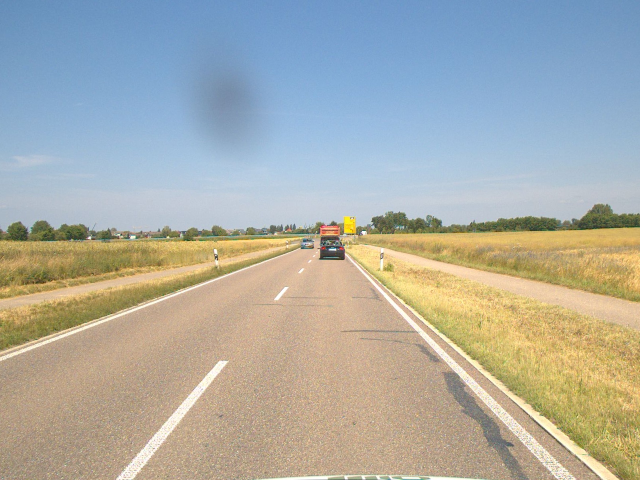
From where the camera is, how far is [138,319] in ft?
39.6

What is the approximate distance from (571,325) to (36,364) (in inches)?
342

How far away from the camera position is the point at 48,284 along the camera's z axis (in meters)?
24.5

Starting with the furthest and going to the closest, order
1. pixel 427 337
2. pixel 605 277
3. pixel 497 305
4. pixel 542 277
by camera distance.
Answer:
1. pixel 542 277
2. pixel 605 277
3. pixel 497 305
4. pixel 427 337

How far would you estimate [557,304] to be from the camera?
1480 cm

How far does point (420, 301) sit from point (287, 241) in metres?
64.2

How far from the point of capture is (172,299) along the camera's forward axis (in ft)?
52.9

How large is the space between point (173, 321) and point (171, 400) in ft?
19.0

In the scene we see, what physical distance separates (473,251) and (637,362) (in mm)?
35670

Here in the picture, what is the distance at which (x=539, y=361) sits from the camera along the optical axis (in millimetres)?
7334

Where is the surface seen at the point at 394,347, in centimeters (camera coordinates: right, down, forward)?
(106, 145, 914)

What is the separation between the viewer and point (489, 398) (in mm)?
6301

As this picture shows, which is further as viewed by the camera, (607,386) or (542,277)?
(542,277)

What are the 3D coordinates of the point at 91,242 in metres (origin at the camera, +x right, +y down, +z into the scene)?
(-16.47, 0.17, 47.26)

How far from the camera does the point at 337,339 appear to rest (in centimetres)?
983

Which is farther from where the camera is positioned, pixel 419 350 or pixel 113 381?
pixel 419 350

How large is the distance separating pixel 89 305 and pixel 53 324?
255 cm

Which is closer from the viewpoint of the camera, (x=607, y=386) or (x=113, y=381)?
(x=607, y=386)

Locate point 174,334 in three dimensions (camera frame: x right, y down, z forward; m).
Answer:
(-2.29, 1.42, 10.27)

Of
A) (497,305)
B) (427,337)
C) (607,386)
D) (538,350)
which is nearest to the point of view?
(607,386)

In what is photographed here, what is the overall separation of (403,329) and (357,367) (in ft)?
10.8

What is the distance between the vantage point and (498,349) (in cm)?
852

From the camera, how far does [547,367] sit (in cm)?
715
